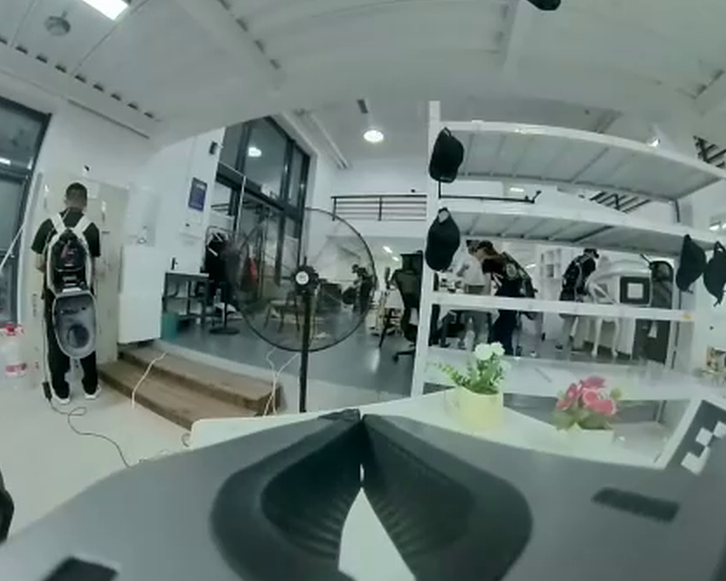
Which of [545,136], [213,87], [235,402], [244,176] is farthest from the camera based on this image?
[244,176]

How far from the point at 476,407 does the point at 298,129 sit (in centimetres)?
682.0

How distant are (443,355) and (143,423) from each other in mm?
2114

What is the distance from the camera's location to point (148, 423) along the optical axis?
1.444 m

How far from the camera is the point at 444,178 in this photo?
3.646 feet

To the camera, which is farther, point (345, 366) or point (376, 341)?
point (376, 341)

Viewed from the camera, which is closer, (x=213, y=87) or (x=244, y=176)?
(x=213, y=87)

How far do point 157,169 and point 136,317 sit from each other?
6.082 feet

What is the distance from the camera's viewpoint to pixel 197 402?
5.504 ft

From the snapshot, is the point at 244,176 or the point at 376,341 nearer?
the point at 376,341

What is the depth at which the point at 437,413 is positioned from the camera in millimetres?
568

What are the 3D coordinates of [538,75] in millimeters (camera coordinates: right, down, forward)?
(1350, -1652, 1450)

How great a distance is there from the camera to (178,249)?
10.120ft

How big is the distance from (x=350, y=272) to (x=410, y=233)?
5.518 m

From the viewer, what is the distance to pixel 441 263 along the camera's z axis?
3.650ft

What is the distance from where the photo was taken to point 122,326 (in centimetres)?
208.3

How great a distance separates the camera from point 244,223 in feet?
15.812

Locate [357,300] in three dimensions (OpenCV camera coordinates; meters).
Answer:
(-0.028, 0.052, 1.416)

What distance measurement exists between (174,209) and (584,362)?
14.694ft

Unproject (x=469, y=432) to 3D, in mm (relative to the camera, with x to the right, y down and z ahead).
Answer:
(217, 291, 478)

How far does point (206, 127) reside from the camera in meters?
2.320

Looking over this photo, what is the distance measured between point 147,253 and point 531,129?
3.410 meters

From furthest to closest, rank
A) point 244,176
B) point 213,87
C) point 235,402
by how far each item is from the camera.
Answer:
point 244,176, point 213,87, point 235,402
